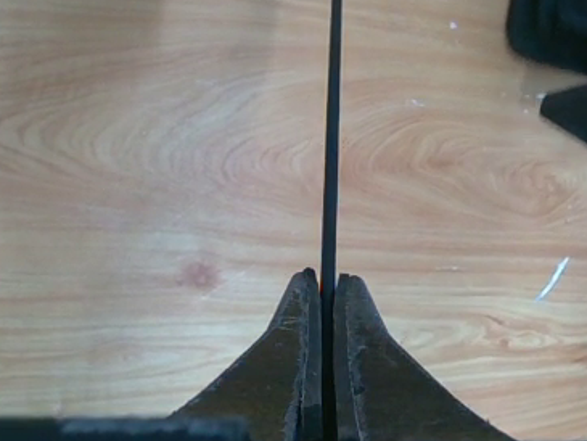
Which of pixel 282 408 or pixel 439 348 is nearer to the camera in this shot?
pixel 282 408

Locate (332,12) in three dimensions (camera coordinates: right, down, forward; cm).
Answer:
(1.6, -8.5, 28.3)

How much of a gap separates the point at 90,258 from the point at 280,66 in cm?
10.7

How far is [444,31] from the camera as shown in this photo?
316mm

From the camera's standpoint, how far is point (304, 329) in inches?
4.24

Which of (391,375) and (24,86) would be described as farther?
(24,86)

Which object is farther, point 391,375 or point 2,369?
point 2,369

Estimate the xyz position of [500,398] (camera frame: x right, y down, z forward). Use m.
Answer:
(0.120, 0.102, 0.395)

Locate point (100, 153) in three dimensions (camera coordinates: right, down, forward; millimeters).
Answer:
(-72, -25, 265)

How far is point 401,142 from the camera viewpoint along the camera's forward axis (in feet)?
1.056

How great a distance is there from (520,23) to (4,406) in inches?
11.06

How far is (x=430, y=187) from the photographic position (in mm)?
335

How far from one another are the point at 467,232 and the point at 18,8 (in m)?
0.228

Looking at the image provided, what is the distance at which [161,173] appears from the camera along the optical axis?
0.277 metres

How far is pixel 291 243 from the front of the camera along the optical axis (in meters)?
0.310

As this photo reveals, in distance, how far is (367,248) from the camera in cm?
32.8

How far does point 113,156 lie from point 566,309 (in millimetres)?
276

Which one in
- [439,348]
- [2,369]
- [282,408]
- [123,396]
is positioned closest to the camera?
[282,408]

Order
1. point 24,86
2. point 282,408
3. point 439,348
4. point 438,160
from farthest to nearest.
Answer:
point 439,348 > point 438,160 > point 24,86 > point 282,408

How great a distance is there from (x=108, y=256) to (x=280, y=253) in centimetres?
7.4

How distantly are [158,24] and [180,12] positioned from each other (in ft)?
0.033

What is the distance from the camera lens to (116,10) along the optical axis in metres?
0.254

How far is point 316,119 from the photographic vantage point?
0.300 meters
